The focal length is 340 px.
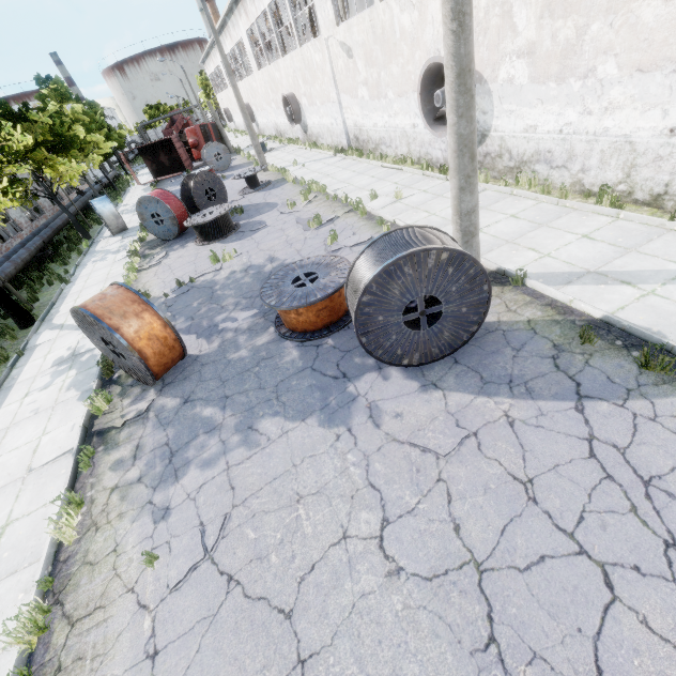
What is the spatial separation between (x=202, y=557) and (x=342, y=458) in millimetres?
2111

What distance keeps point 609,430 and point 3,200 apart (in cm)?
1521

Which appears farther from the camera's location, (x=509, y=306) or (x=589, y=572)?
(x=509, y=306)

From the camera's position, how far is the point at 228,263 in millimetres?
11757

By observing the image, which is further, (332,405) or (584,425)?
(332,405)

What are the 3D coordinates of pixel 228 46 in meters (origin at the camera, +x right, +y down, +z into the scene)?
(-11.29, -30.03, 35.36)

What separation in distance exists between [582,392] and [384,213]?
337 inches

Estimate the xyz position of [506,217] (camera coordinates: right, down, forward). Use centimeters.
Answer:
(439, -313, 893)

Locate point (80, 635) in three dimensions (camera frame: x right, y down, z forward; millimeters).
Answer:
(-2987, 3463, 3956)

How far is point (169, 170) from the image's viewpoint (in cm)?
3442

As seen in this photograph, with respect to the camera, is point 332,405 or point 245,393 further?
point 245,393

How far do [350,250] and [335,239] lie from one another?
1033mm

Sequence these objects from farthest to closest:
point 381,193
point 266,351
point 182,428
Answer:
point 381,193
point 266,351
point 182,428

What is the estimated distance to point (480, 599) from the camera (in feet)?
10.7

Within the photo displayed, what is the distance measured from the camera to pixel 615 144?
7.60 metres

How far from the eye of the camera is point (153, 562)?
14.4 feet

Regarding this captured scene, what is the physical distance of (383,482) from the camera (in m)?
4.39

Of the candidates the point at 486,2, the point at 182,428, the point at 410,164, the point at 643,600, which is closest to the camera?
the point at 643,600

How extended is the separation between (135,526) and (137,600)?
102cm

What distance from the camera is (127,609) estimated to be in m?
4.04

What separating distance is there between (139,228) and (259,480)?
19.2 m

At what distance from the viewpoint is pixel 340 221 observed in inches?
469

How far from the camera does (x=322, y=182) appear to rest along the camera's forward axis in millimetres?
16666
